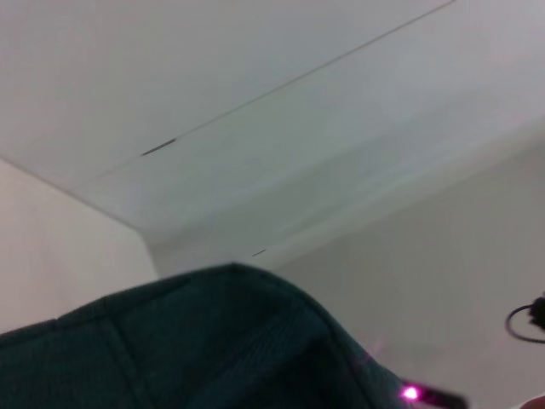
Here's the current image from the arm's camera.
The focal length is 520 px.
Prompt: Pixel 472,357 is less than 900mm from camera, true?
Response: no

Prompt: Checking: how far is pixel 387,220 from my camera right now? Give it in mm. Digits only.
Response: 1431

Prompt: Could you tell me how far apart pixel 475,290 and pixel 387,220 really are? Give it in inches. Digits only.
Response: 11.4

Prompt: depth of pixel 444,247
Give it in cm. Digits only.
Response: 140.0

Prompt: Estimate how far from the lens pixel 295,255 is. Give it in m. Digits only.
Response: 1.411

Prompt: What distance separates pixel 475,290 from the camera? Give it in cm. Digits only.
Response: 137.8

